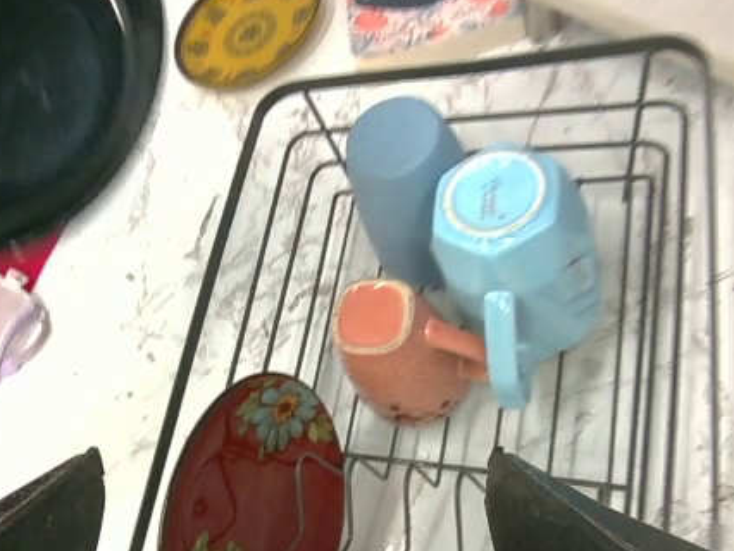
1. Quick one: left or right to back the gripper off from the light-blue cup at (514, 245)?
left
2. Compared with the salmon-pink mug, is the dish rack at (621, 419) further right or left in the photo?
right
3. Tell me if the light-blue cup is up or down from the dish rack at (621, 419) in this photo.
up
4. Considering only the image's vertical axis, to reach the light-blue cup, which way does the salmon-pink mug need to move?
up
